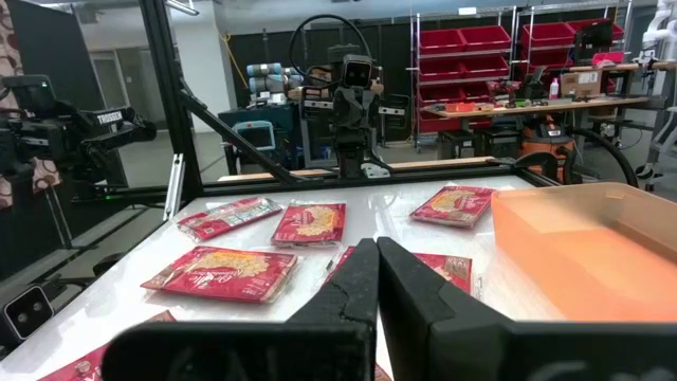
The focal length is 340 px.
Determine the distance from the spot at pixel (459, 90) to the spot at pixel (318, 270). I need it in m.

3.87m

Determine the distance from the spot at pixel (8, 40) to the spot at pixel (127, 44). I need it in m.

1.95m

Determine the distance from the spot at pixel (77, 260) to the spot at pixel (602, 326). I need it in m.

3.14m

Who is nearer to the camera, the spot at pixel (127, 44) or the spot at pixel (602, 326)?

The spot at pixel (602, 326)

I want to know how far the spot at pixel (8, 40) is from the camera. I need it in m.

2.18m

Tell me the distance between the camera and the spot at pixel (77, 260). I need it in m.

2.45m

Does the gap between the lens and the spot at pixel (627, 91) exceed 2m?

Yep

So how far away from us is the spot at pixel (459, 90) in this picture (m)?

3.84m

